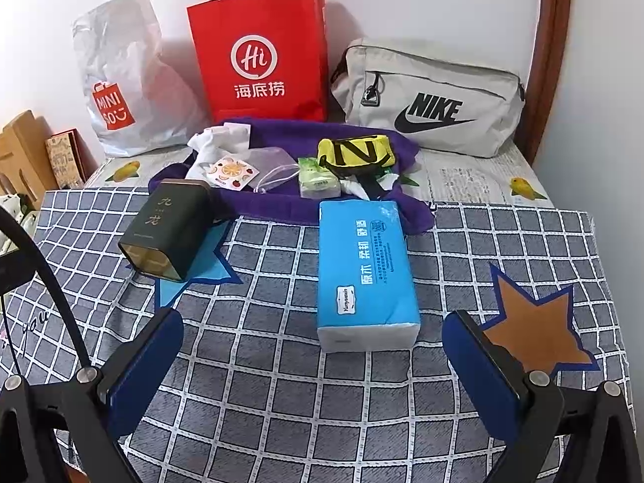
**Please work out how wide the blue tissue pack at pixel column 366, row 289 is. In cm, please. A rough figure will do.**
8

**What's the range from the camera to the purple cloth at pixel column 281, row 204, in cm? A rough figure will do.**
38

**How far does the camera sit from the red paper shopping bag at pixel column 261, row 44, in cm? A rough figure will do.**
46

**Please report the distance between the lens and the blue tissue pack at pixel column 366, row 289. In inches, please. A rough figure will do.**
10

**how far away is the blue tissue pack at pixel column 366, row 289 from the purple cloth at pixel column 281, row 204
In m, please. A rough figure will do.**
0.17

